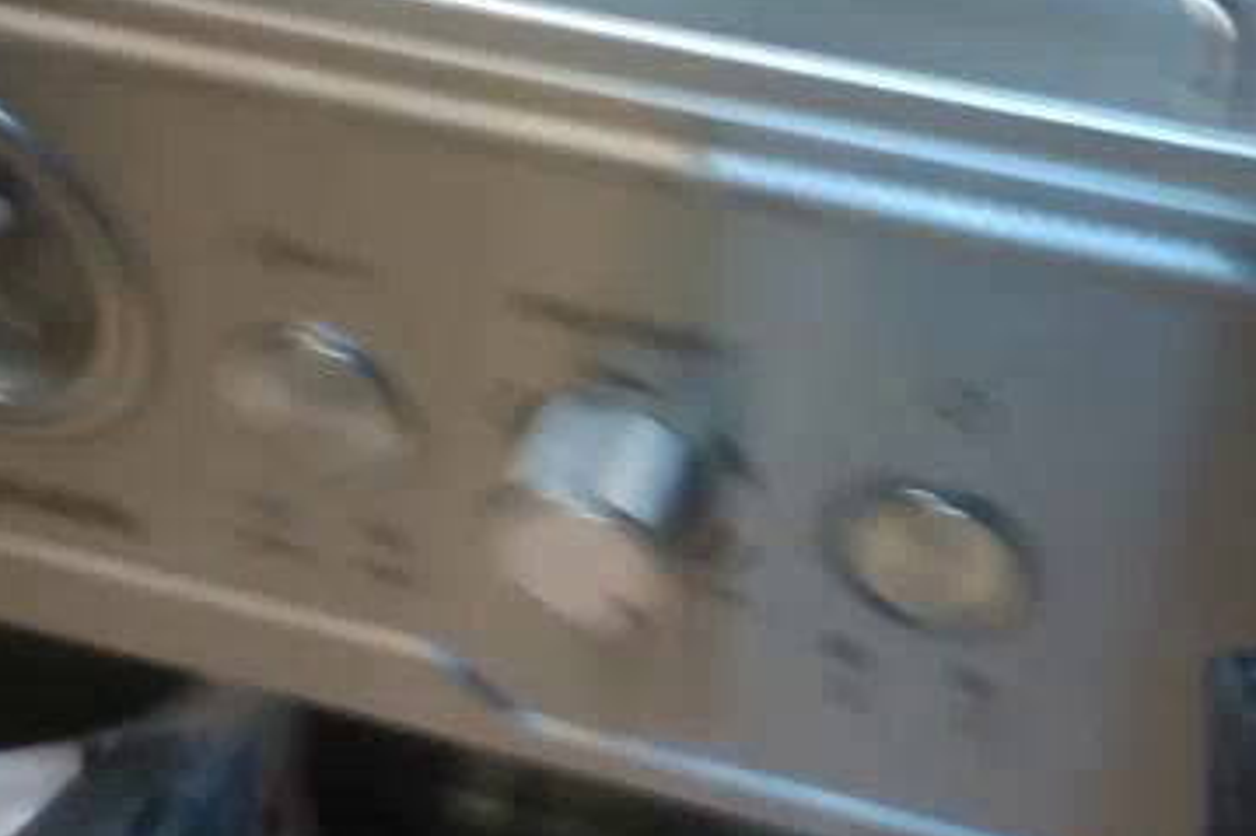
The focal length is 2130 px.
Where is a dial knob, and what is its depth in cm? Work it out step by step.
Pixel: (610, 477)
Endpoints: (507, 485), (687, 531)
Size in pixels = √((687 - 507)² + (531 - 485)²) = 186 px
Real size ≈ 1.9 cm
Distance = focal length × real size / size in pixels = 2130 × 1.9 / 186 = 21.8 cm
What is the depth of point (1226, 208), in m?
0.17
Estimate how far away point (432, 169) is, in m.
0.20
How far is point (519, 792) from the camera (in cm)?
44.0
